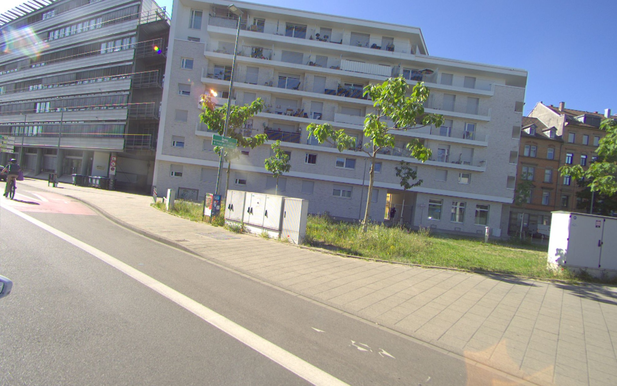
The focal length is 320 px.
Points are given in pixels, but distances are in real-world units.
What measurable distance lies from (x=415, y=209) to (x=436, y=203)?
4924 mm

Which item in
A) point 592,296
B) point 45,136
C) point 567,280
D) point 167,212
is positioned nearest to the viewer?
point 592,296

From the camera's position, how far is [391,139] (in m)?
10.6

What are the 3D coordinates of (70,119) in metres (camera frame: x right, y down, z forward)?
(-30.70, -10.15, 40.59)

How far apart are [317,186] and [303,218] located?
25.8 m

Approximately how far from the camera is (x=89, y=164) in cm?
4017

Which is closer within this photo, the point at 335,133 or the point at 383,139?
the point at 383,139

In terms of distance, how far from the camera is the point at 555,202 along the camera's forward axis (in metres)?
52.4

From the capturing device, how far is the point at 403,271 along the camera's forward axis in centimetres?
773

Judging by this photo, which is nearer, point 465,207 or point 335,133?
point 335,133

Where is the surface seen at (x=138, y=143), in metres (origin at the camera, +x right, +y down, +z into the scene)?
(-18.48, -5.96, 34.09)

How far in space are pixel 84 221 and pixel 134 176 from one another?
1420 inches

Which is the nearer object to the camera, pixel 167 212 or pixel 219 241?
pixel 219 241

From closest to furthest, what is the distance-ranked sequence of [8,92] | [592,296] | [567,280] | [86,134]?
[592,296] → [567,280] → [86,134] → [8,92]

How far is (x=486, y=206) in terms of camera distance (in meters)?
41.2

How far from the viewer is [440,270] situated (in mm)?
8308

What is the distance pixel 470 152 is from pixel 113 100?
41.4 meters

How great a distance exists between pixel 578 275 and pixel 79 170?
50.3 meters

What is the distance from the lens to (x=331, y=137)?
1044 cm

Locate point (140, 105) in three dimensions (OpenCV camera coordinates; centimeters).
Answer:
(-1996, -1083, 3732)

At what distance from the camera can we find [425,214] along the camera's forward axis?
3615cm

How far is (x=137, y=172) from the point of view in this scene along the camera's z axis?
43174mm

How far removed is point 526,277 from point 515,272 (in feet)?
2.20
